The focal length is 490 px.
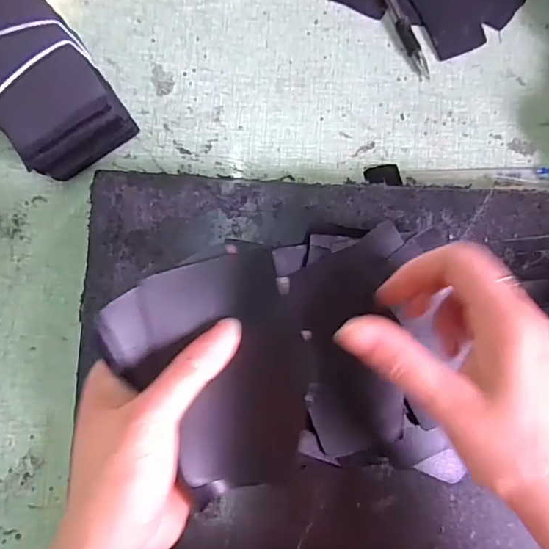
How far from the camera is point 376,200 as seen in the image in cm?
35.8

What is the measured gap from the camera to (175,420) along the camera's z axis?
0.223 m

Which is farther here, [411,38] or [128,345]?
[411,38]

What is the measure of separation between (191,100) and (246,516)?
30.9cm

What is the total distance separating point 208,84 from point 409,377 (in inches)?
11.53

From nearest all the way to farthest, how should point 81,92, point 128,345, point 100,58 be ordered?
1. point 128,345
2. point 81,92
3. point 100,58

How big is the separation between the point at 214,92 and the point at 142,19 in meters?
0.086

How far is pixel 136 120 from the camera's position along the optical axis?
389mm

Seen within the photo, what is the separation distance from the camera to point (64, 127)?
33.6cm

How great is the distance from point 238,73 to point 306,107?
0.062 meters

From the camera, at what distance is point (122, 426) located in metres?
0.215

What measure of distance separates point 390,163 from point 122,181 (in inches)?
8.09

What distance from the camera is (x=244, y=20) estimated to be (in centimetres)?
40.8

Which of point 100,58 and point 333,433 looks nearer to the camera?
point 333,433

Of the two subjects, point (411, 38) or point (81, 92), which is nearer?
point (81, 92)

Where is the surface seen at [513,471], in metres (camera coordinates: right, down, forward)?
(0.102, 0.085, 0.205)

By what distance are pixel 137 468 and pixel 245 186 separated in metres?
0.209

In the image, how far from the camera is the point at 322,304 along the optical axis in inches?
11.65

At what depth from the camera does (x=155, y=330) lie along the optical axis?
0.778 ft

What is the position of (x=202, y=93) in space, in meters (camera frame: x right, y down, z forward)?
(-0.057, -0.144, 0.395)

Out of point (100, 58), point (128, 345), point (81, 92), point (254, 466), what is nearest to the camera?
point (128, 345)

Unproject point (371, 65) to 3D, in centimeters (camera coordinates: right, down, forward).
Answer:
(8.1, -17.3, 40.6)

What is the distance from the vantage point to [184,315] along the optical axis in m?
0.242
